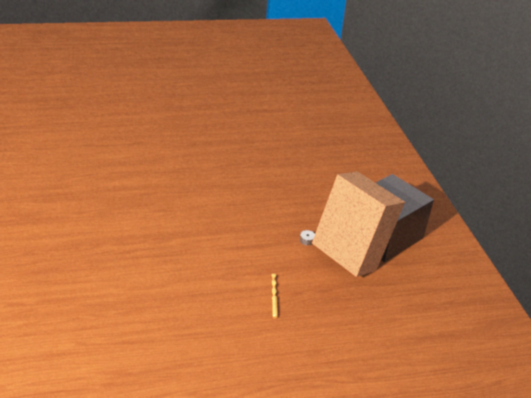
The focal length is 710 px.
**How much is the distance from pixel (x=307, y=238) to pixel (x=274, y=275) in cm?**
9

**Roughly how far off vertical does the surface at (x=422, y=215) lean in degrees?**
0

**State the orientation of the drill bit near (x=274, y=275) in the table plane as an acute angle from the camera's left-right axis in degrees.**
89

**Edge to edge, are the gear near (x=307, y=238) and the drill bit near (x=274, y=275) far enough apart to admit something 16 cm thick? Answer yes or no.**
no

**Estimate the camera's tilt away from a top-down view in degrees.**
53

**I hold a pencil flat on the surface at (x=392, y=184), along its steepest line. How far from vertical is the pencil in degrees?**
90

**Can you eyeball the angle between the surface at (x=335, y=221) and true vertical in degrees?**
17

